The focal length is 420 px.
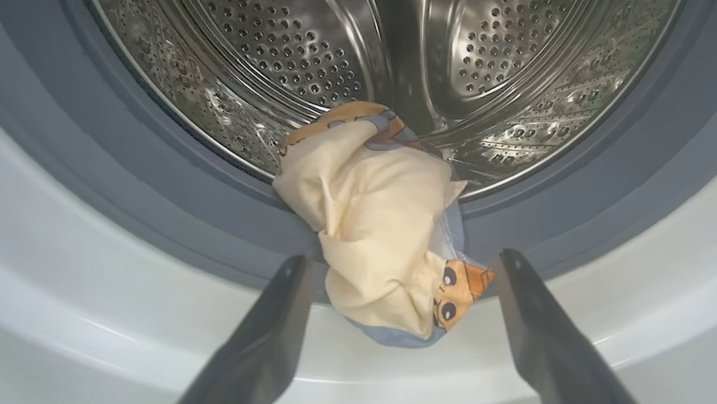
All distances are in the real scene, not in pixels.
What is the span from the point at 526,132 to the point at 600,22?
14.8 centimetres

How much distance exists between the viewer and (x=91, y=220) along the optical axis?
0.205 metres

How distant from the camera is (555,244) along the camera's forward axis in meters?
0.203

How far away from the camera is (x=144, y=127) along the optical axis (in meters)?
0.231

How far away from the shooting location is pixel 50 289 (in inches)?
8.94

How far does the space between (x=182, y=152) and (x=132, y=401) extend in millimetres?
148

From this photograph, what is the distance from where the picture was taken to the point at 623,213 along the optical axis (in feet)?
0.627

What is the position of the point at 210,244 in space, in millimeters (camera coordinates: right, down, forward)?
(-71, 21, 214)

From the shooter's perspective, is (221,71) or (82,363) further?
(221,71)

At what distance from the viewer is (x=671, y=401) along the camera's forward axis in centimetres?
25.9

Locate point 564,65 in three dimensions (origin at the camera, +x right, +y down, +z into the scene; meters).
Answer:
(0.250, -0.167, 0.492)

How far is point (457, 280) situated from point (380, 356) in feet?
0.338

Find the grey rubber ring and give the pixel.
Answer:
[641, 111]

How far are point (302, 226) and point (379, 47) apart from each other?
1.092ft

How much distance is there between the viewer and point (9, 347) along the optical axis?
228mm

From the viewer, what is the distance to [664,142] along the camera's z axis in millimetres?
184

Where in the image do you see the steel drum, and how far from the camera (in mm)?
(269, 16), 509 mm

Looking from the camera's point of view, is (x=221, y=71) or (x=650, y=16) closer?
(x=650, y=16)

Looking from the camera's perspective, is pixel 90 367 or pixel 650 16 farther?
pixel 650 16
